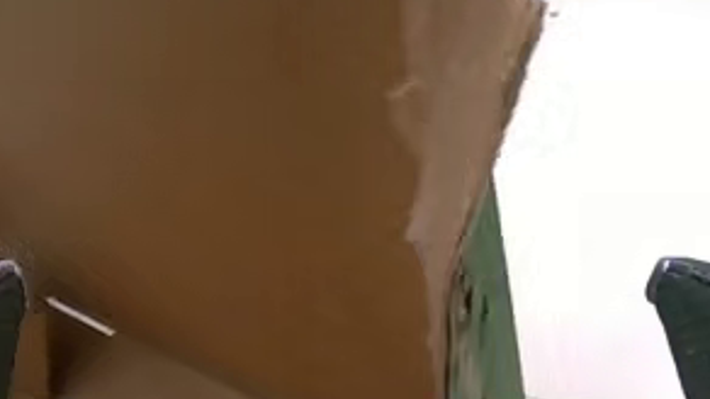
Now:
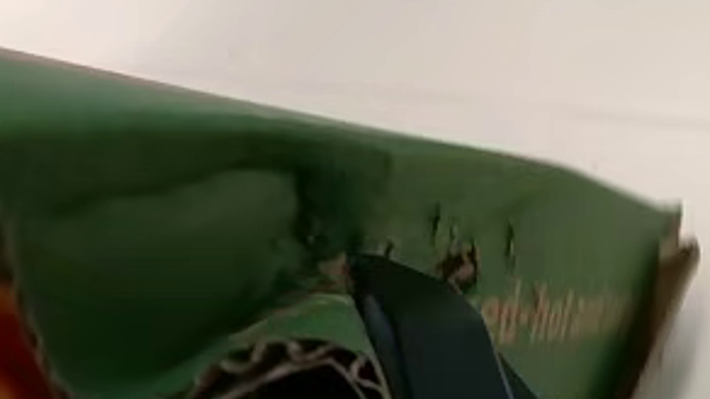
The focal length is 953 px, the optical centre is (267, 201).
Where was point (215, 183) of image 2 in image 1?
moved
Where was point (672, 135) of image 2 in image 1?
out of view
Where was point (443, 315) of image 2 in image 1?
on the gripper
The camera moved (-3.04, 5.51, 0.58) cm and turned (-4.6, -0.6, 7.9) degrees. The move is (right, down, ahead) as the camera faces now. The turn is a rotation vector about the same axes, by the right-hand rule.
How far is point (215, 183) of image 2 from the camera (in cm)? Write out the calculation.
Same point in image 1: it moved, so can't triangulate
Depth by eye ≈ 7.4 cm
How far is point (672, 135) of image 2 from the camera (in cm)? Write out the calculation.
Same point in image 1: out of view, so can't triangulate
Depth by eye ≈ 31.8 cm
